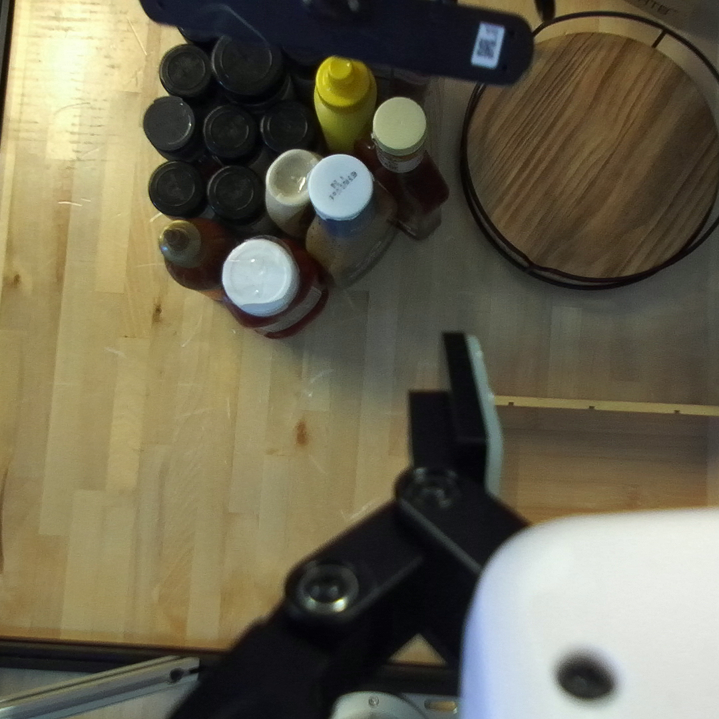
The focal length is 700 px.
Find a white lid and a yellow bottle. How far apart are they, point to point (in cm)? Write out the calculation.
White lid: pixel (259, 270), depth ≈ 49.4 cm
Yellow bottle: pixel (343, 78), depth ≈ 49.8 cm
Offset in the image plane ≈ 15.0 cm
Depth offset = 49.8 - 49.4 = 0.4 cm
Straight-line distance = sqrt(offset in the image plane^2 + depth offset^2) = sqrt(15.0^2 + 0.4^2) = 15.0 cm
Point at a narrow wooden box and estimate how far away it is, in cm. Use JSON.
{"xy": [600, 455], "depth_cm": 62.7}
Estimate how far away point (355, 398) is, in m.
0.64
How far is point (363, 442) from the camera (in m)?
0.64
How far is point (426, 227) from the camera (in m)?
0.62
